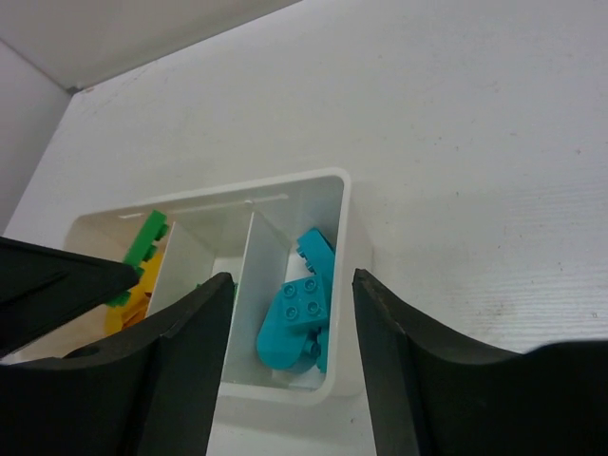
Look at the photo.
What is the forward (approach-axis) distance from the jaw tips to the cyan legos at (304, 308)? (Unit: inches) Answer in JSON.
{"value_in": 1.6}
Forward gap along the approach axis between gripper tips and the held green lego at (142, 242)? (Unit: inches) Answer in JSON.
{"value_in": 2.4}
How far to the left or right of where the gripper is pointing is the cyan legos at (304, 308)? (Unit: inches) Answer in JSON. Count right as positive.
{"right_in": 0.2}
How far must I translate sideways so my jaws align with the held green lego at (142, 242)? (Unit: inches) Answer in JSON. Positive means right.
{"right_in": -3.7}
